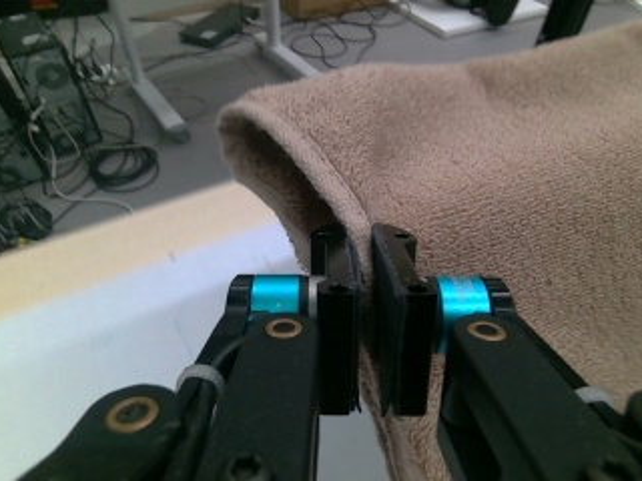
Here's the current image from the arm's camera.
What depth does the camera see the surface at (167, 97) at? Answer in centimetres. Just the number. 170.2
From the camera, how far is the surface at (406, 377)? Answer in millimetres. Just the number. 80
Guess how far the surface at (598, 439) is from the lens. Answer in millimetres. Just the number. 50
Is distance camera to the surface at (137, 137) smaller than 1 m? no
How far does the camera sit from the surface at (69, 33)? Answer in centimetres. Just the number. 187.8
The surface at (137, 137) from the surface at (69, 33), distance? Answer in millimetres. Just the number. 794
